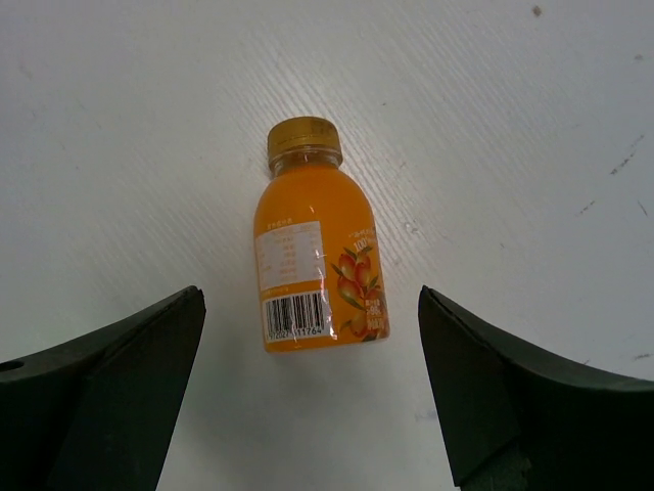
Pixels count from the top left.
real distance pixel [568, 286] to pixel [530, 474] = 22.1 cm
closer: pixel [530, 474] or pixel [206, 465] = pixel [530, 474]
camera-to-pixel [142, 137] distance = 23.4 cm
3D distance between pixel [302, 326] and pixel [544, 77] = 21.9 cm
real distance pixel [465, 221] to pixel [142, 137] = 20.2 cm
